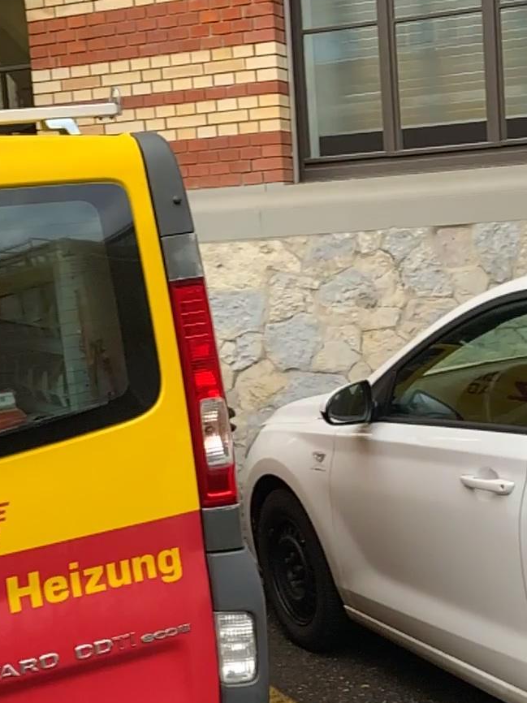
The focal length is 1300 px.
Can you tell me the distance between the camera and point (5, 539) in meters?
2.89

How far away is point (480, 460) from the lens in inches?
143

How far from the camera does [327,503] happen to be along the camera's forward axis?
4.42m

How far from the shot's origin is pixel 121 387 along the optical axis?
2.99 m

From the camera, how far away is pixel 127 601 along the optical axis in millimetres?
3007

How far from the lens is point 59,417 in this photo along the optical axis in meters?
2.91

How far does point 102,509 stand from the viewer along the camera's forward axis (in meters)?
2.97

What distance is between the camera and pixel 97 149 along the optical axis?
3.03 metres

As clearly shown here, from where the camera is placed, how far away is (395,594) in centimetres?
419
